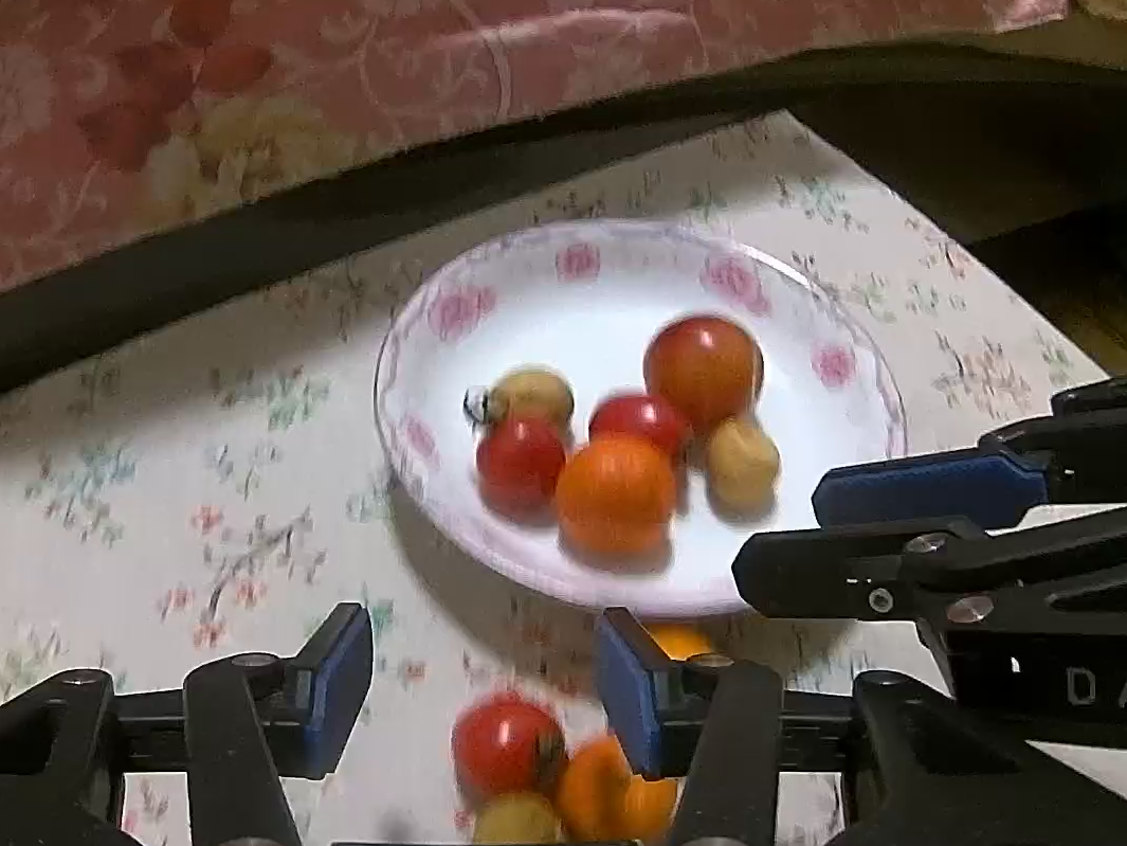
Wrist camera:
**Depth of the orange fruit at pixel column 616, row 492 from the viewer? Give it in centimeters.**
22.5

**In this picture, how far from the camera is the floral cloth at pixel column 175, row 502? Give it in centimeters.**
26.6

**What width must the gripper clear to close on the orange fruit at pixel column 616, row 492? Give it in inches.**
1.4

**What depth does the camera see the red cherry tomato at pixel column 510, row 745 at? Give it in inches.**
7.3

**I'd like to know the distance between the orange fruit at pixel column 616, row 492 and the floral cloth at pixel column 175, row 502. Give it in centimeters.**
15.4

